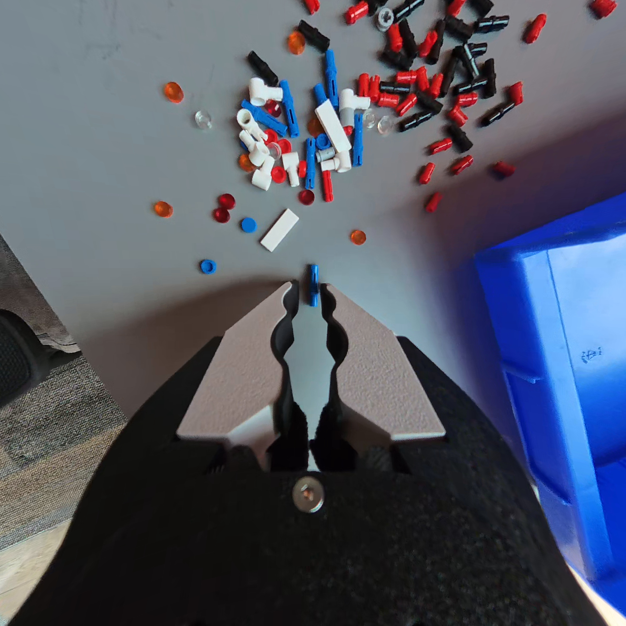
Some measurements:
Between point (59, 91) and the blue pin located at (313, 284), the distance is 0.16 m.
Looking through the camera, the blue pin located at (313, 284) is about 0.15 m away.
Point (216, 394) lies at roughly 0.07 m from the camera.
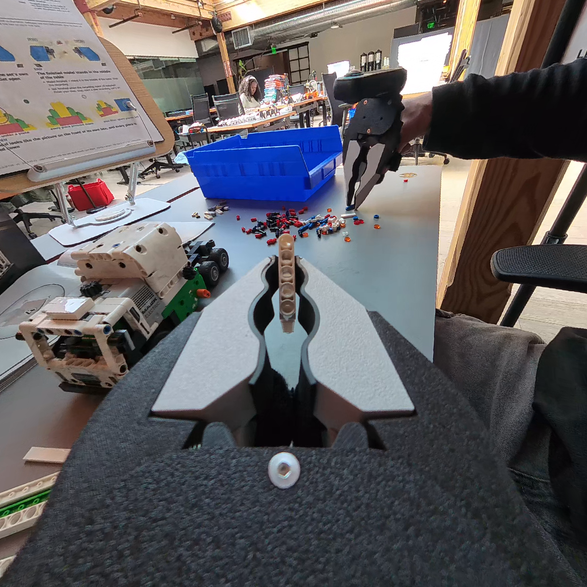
Between the tan beam located at (286, 282) and the gray table located at (398, 264), the distance is 0.23 m.
Looking through the camera, point (326, 200) is about 0.51 m away.
The gray table located at (398, 264) lies at roughly 0.31 m from the camera.
